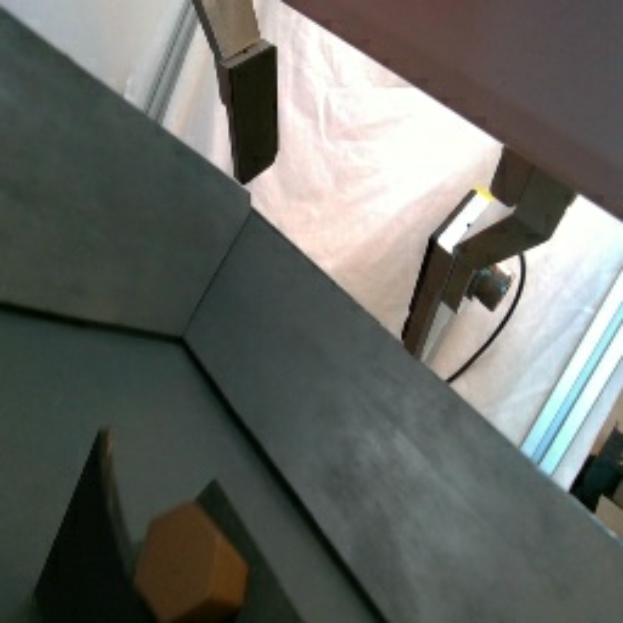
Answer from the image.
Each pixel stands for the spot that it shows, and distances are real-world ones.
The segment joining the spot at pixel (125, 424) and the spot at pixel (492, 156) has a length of 53.4 centimeters.
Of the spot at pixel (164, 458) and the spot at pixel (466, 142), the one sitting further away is the spot at pixel (466, 142).
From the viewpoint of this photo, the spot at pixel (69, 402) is 29.3 centimeters away.
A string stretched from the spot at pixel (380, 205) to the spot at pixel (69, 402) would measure 47.6 centimeters.
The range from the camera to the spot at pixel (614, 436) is 365.6 centimeters.
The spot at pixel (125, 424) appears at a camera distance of 31.4 centimeters.
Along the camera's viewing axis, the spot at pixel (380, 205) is 61.0 centimeters out.
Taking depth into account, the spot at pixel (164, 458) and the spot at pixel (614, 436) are 464.3 centimeters apart.
